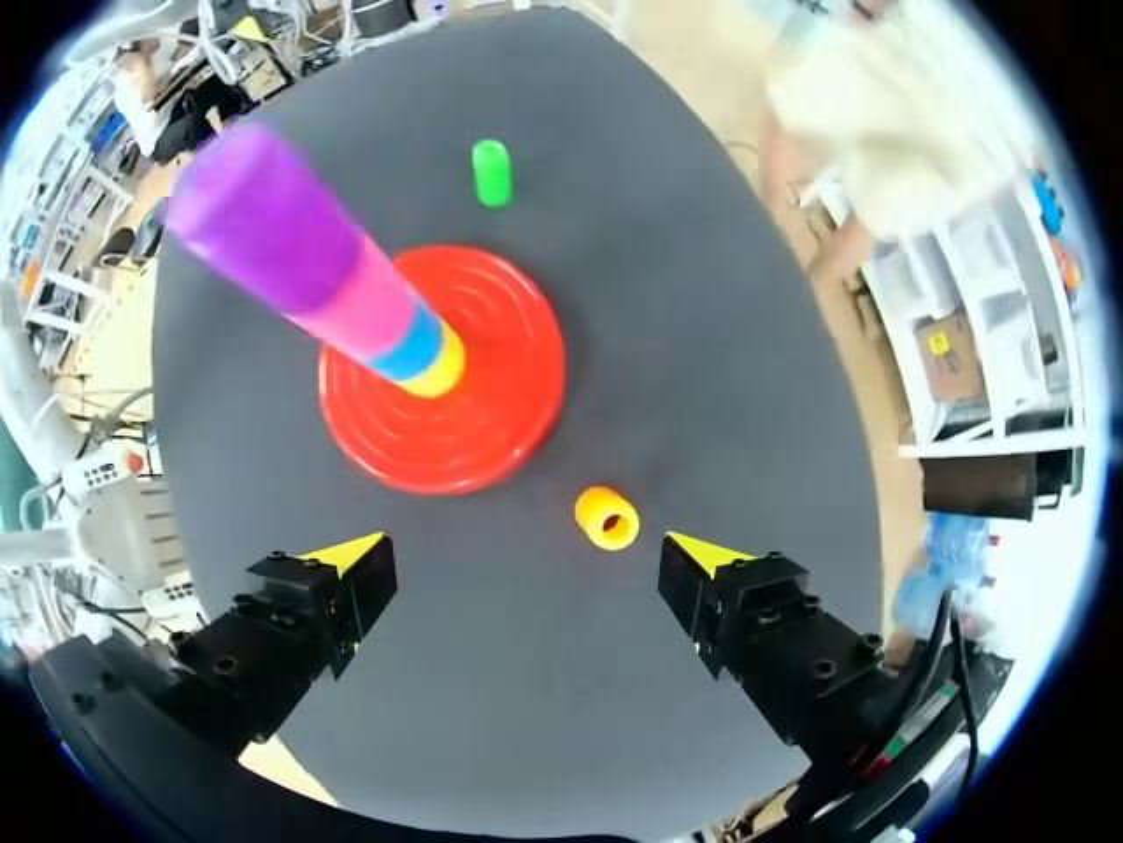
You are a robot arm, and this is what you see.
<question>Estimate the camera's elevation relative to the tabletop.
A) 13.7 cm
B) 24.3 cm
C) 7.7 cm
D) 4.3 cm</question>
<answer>B</answer>
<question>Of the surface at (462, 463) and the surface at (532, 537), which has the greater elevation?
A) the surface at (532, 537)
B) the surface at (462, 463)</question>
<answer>B</answer>
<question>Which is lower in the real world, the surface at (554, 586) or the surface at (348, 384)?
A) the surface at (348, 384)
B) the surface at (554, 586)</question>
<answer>B</answer>
